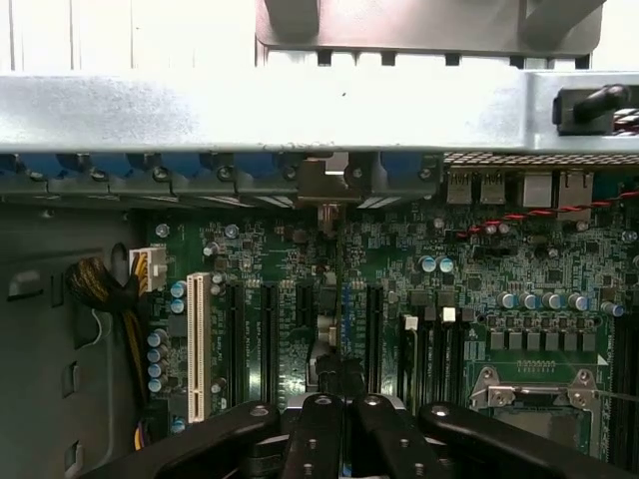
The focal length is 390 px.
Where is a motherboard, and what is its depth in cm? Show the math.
Location: (491, 316)
Endpoints: (149, 307), (615, 330)
Apparent size = sqrt((615 - 149)**2 + (330 - 307)**2) = 467 px
True size ~ 27.4 cm
Distance = focal length * true size / apparent size = 390 * 27.4 / 467 = 22.9 cm
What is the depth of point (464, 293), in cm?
22.8
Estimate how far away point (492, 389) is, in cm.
22.6
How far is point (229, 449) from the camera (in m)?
0.091
